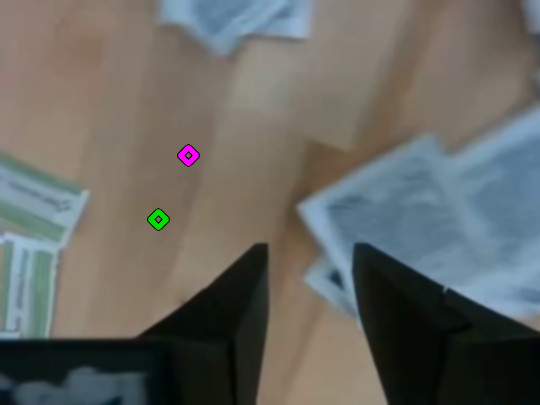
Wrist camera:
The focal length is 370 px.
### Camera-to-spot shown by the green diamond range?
~13.3 cm.

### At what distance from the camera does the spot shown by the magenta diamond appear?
~12.7 cm.

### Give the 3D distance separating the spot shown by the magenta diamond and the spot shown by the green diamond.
~2.6 cm.

